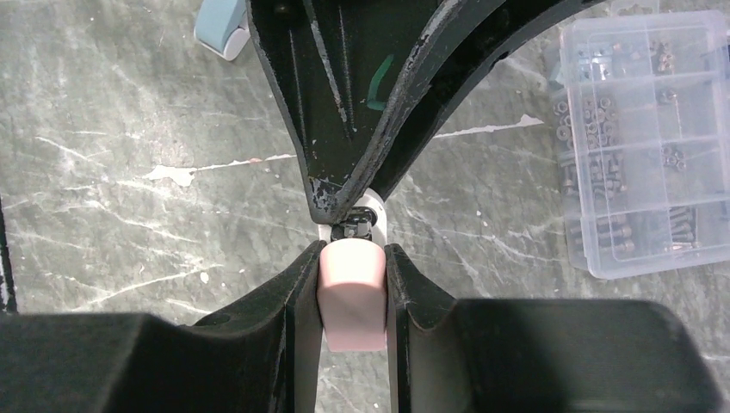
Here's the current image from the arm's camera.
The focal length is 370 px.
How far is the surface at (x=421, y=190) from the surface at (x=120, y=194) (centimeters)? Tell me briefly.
Estimated: 23.5 cm.
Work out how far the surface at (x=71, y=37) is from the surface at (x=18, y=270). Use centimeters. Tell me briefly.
Estimated: 17.9 cm.
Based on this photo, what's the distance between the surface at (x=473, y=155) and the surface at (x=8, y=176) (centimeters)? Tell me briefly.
approx 35.8 cm
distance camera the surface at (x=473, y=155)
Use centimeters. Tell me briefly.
31.7 cm, roughly.
